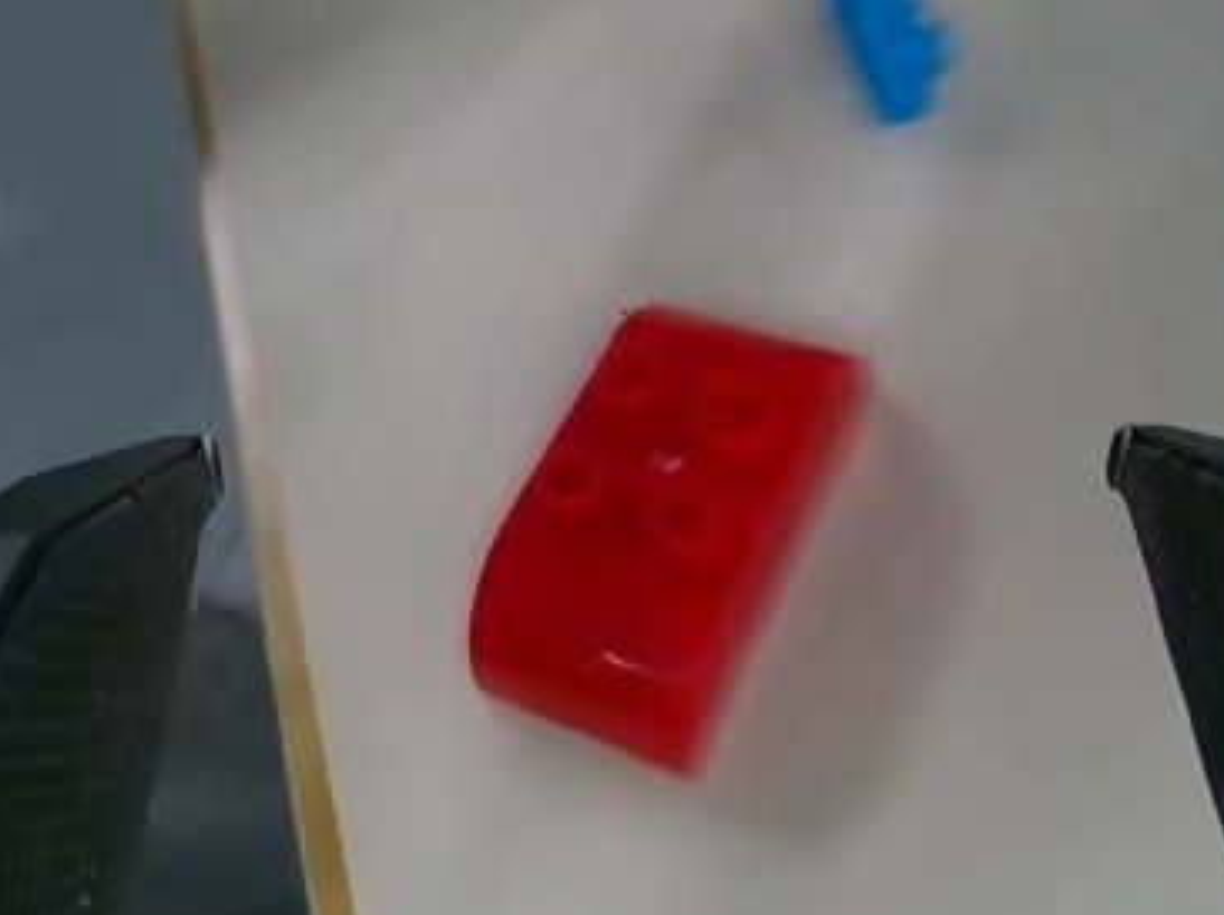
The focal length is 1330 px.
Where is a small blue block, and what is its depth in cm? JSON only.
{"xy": [900, 48], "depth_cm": 20.8}
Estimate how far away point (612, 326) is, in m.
0.215
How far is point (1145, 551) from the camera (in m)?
0.102
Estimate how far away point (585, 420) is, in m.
0.175
